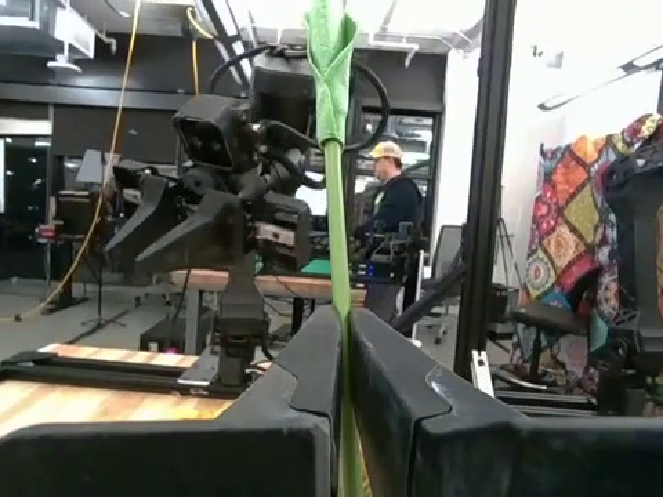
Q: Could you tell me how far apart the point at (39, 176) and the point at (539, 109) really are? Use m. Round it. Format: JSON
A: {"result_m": 4.9}
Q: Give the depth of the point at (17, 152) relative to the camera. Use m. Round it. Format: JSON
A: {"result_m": 4.4}
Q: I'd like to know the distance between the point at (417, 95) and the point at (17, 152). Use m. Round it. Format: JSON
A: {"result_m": 4.3}
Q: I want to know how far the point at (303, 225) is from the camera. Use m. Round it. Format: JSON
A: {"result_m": 0.3}
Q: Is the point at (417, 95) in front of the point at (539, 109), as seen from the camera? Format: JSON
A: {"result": false}
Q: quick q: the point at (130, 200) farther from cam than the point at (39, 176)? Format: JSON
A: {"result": false}
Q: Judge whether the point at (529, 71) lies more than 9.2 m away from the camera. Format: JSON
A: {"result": false}
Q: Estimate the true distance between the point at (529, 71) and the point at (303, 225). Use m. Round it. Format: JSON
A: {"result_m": 4.5}
